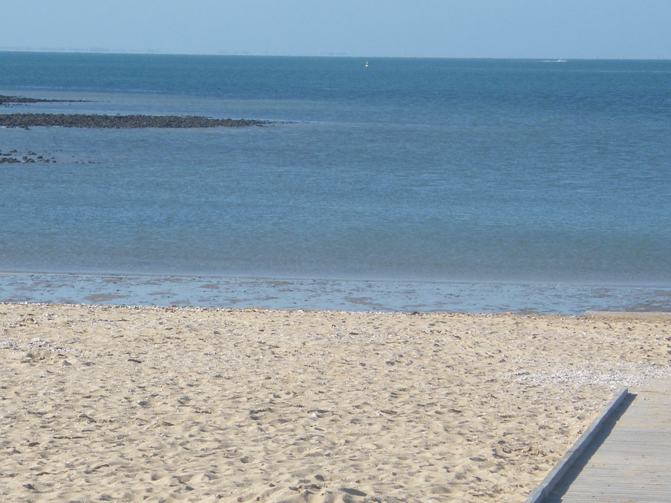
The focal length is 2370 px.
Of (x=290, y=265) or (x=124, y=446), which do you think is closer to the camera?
(x=124, y=446)

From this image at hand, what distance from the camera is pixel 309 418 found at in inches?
801

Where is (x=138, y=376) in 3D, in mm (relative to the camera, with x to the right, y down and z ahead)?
(-1945, 1234, 23333)

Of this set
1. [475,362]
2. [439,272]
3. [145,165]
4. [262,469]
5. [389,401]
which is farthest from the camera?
[145,165]

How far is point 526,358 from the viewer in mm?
26332

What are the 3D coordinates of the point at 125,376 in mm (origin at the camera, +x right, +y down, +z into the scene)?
(-2067, 1233, 23314)

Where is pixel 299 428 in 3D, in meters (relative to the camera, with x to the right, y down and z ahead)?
(-0.30, 1.47, 19.62)

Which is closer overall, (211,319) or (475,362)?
(475,362)

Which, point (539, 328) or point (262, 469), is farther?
point (539, 328)

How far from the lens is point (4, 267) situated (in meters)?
41.2

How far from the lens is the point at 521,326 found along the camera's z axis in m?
30.7

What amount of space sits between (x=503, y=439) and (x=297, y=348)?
24.9 ft

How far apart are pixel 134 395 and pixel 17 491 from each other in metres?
5.58

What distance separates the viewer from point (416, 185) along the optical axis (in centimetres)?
7053

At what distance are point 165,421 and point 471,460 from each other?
10.3ft

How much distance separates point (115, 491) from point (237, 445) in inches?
96.6

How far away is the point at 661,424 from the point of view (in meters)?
19.3

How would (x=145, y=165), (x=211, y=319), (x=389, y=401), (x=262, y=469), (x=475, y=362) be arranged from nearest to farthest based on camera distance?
(x=262, y=469)
(x=389, y=401)
(x=475, y=362)
(x=211, y=319)
(x=145, y=165)

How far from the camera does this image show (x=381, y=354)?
26.2m

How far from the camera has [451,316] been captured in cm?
3202

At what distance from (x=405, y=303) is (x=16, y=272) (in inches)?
314

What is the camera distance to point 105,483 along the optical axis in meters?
16.6

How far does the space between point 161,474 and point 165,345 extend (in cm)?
955
